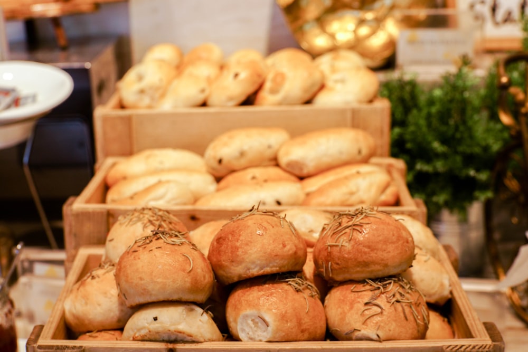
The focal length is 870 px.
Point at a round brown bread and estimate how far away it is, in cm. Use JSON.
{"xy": [363, 246], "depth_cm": 68.5}
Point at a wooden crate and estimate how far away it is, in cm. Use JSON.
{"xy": [102, 215], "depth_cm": 85.0}
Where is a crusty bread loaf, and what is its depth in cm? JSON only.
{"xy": [255, 196], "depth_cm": 85.2}
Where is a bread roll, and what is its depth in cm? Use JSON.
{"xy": [148, 180], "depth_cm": 90.1}
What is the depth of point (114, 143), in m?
1.00
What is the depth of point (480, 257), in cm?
113.4
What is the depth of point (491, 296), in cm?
89.9
